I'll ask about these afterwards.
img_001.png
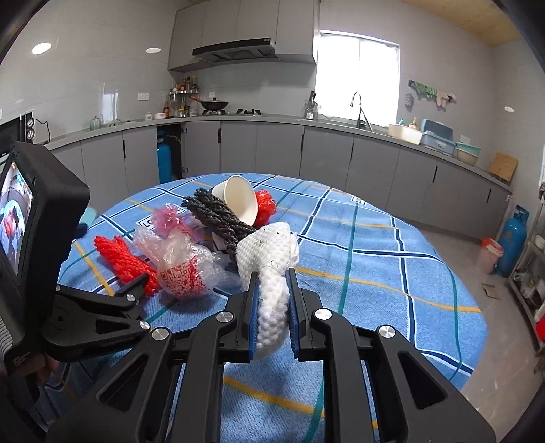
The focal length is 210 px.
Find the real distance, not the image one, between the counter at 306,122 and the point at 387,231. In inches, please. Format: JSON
{"answer_in": 61.5}

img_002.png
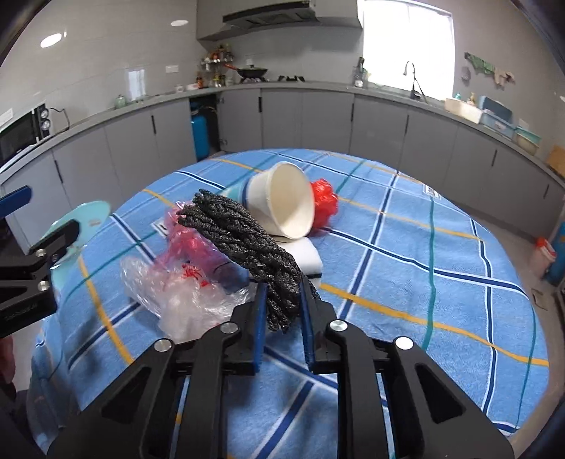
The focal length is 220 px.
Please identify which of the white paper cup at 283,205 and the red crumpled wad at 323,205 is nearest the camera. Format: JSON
{"answer": "white paper cup"}

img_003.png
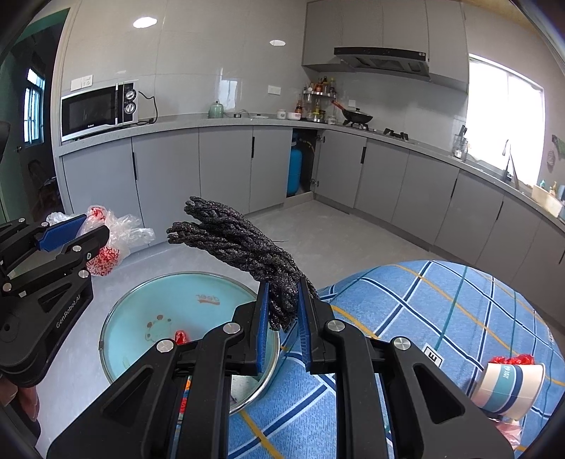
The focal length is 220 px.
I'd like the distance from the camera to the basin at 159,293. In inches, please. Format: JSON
{"answer_in": 11.2}

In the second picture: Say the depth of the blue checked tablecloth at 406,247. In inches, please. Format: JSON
{"answer_in": 8.8}

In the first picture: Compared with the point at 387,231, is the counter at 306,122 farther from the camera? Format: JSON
{"answer": true}

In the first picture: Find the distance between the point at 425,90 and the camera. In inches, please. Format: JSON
{"answer_in": 59.0}

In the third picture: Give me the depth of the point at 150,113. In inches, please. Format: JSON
{"answer_in": 48.2}

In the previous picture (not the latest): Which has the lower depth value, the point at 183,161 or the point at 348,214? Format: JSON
{"answer": "point at 348,214"}

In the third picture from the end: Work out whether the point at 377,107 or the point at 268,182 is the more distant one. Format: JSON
{"answer": "point at 377,107"}

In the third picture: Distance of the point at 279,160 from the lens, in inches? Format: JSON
{"answer_in": 64.4}

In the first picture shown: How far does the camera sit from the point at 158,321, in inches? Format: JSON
{"answer_in": 6.1}

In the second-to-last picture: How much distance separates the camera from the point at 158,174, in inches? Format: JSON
{"answer_in": 58.3}

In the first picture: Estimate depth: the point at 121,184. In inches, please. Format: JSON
{"answer_in": 54.0}

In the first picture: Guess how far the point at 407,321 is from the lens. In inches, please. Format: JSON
{"answer_in": 6.4}

